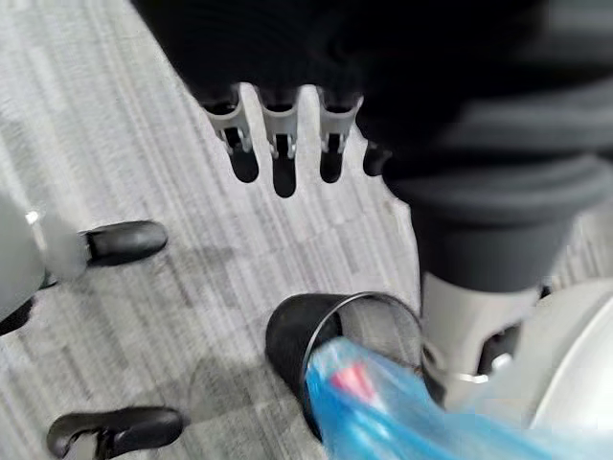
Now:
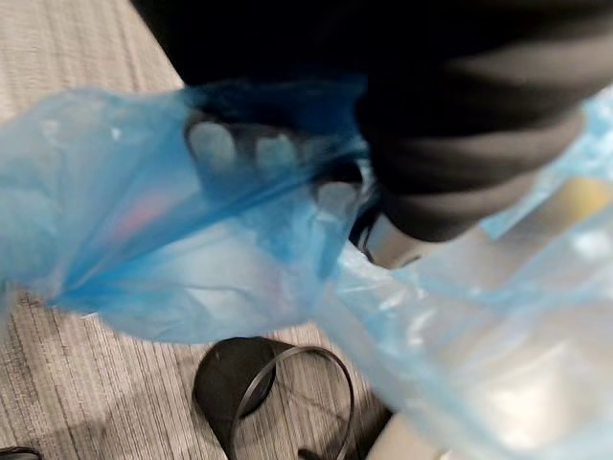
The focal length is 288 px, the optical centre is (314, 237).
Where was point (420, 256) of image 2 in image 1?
moved
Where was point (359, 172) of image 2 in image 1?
on the gripper
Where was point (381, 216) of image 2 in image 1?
on the gripper
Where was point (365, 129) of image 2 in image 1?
on the gripper
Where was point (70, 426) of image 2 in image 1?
[169, 383]
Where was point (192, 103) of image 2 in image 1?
moved
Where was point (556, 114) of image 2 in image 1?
on the gripper
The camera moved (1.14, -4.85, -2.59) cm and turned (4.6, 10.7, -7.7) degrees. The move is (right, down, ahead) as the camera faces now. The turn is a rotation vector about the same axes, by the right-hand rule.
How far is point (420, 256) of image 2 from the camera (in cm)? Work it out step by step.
Match in image 1: it moved, so can't triangulate
Depth by eye ≈ 9.7 cm
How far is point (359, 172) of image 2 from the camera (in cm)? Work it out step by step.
Match in image 1: it moves with the camera, so can't triangulate
Depth by eye ≈ 9.8 cm
